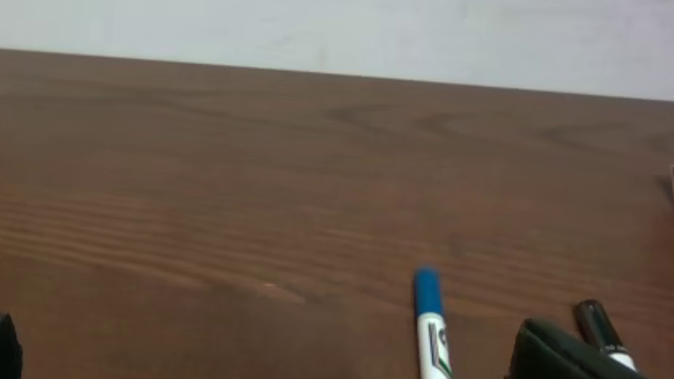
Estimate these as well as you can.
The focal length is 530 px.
Operator: If the black marker @ (593,321) were pushed to the right in the image, would it end up nearer the photo's centre?
Robot: no
Operator: If the black marker @ (593,321) got shoved toward the blue marker @ (437,374), would it move to the right from the camera's view?
Robot: no
Operator: To approach the blue marker @ (437,374) from its side facing toward the gripper, should you come in from the right or left, in the camera's view?
Robot: left
